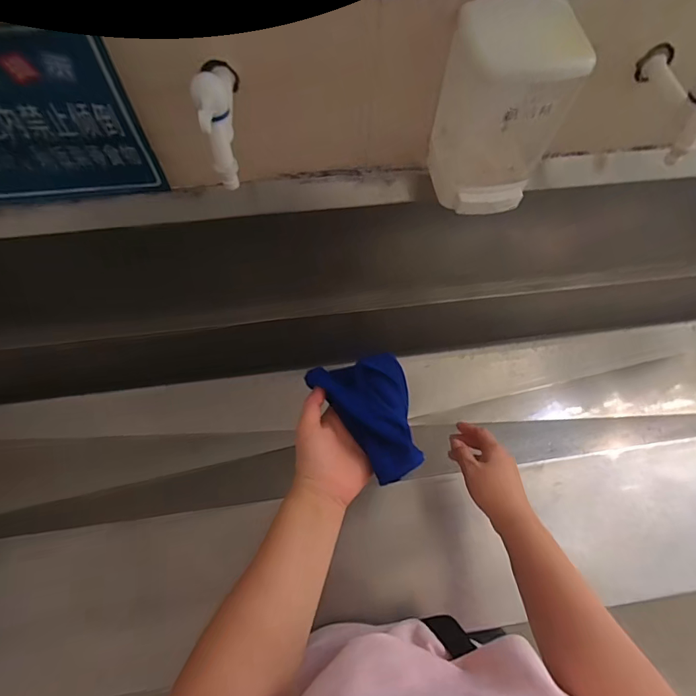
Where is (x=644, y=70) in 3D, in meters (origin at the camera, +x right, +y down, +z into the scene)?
(0.348, -0.326, 0.499)

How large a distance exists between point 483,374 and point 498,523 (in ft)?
1.785

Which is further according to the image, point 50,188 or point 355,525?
point 355,525

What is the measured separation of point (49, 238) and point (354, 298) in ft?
1.631

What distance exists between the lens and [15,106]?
421mm

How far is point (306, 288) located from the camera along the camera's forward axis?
2.690 ft

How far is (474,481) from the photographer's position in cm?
47.5

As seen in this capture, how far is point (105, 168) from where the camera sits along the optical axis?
493 millimetres

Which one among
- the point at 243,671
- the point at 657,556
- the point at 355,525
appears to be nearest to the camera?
the point at 243,671

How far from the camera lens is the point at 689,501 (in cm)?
62.9

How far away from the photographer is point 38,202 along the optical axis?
537 millimetres

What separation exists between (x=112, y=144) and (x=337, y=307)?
0.473 meters

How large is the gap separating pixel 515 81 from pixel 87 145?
450 millimetres

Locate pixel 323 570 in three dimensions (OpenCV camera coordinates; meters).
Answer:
(-0.023, 0.208, 0.397)

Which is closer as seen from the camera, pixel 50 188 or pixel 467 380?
pixel 50 188

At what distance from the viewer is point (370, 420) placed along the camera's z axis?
45.3 cm

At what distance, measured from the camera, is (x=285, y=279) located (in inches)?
31.62

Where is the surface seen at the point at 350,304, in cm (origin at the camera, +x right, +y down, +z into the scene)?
(0.5, -8.5, 83.8)

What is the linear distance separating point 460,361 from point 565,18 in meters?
0.653

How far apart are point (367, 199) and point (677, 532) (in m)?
0.647

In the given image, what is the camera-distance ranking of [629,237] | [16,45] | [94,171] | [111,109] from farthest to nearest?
[629,237]
[94,171]
[111,109]
[16,45]

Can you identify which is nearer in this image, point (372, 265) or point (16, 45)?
point (16, 45)

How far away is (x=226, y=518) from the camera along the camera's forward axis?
3.138 ft
